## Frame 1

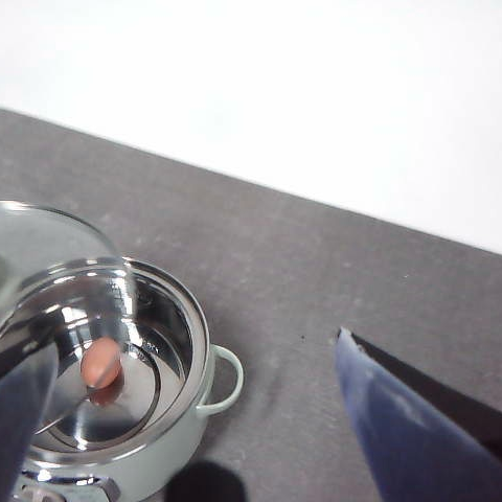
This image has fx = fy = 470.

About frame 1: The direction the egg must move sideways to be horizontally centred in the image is right.
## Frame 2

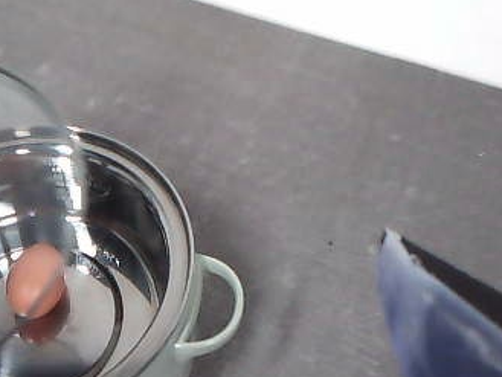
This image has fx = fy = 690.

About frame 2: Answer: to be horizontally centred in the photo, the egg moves right.
